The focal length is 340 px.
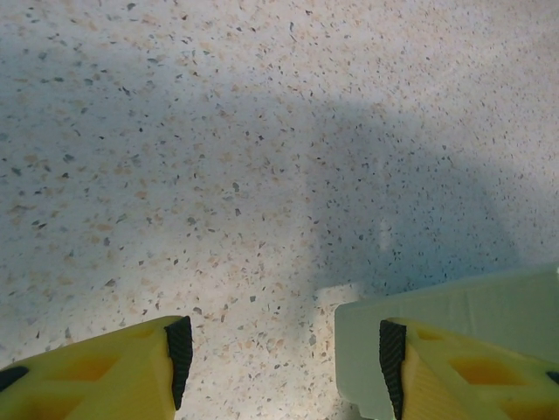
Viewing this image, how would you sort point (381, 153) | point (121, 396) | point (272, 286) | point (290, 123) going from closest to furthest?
point (121, 396)
point (272, 286)
point (290, 123)
point (381, 153)

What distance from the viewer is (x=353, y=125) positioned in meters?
0.205

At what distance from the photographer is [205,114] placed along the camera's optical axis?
158 millimetres

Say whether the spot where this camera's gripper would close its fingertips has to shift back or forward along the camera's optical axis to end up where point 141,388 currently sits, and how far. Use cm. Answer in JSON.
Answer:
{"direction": "back", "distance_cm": 2.8}

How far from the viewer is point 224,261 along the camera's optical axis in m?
0.152

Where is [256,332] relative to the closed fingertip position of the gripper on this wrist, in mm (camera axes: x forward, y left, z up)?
(61, 12, -21)

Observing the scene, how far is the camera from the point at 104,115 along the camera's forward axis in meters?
0.136

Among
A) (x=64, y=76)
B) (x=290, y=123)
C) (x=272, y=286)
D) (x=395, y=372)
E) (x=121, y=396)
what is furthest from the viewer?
(x=290, y=123)

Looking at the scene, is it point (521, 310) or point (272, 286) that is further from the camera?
point (272, 286)

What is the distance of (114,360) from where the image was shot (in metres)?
0.070

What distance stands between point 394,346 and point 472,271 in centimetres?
19.3

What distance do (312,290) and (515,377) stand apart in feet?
0.376

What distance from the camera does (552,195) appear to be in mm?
324

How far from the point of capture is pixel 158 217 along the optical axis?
0.141 metres

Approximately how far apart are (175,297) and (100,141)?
0.069m

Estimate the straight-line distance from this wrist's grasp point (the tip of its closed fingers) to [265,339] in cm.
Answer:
6.8

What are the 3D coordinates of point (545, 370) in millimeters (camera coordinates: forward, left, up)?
(62, -49, -30)

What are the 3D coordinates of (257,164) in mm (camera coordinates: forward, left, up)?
(168, 11, 22)

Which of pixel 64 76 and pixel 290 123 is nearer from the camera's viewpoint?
pixel 64 76

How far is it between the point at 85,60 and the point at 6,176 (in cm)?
5.5

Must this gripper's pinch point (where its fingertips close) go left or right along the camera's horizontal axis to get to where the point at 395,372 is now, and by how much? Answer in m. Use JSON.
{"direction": "right", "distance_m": 0.027}

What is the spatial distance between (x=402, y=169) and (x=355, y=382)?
0.433 ft

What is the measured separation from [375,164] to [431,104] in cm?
8.3

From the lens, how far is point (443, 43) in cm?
27.1

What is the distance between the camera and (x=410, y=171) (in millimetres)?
225

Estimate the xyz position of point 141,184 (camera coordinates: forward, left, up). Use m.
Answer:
(0.140, 0.057, 0.010)
